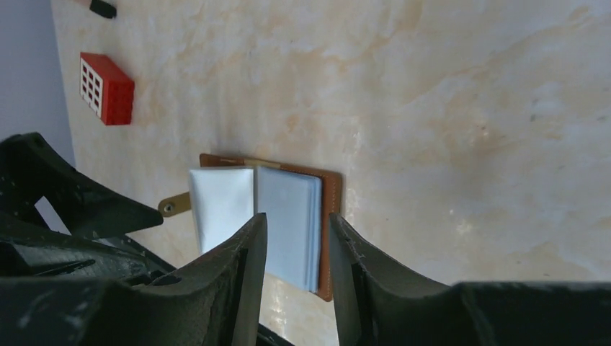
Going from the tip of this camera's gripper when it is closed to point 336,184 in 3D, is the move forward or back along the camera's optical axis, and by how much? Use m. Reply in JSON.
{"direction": "forward", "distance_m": 0.080}

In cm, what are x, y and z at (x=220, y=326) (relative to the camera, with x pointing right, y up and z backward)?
(-1.7, -3.0, -6.2)

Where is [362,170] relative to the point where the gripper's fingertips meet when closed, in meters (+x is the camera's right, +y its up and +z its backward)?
(0.044, 0.024, -0.069)

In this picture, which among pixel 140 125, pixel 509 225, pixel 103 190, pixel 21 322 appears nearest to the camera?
pixel 21 322

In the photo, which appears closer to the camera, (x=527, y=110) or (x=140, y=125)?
(x=527, y=110)

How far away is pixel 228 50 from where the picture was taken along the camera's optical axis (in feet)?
0.934

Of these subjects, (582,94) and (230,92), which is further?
(230,92)

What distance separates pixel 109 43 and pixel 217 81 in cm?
25.6

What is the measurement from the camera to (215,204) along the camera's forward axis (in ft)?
0.948

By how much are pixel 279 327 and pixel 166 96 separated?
0.286 m

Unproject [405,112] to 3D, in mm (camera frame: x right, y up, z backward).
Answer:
(62, 39, -192)

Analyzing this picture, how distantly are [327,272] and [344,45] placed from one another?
0.167 metres

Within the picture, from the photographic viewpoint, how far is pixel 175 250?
1.364 feet

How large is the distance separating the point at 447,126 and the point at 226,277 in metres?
0.153

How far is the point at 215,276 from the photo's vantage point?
74mm

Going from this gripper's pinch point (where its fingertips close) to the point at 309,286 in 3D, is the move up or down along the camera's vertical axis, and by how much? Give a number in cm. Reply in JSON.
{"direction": "down", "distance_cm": 7.0}

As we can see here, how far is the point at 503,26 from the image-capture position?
0.506ft

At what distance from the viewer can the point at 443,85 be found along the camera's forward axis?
176 millimetres

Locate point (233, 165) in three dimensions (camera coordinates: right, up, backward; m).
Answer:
(-0.069, 0.009, -0.297)

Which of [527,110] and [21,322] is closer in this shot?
[21,322]

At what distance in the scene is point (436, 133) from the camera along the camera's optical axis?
0.599ft

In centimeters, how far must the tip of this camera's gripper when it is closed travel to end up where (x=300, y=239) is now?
10.7

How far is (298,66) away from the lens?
238 mm

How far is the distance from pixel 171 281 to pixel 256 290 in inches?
1.64

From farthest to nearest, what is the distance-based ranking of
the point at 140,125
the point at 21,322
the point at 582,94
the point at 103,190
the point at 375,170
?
the point at 140,125
the point at 103,190
the point at 375,170
the point at 582,94
the point at 21,322

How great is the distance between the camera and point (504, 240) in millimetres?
169

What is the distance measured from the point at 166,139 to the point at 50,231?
0.198 m
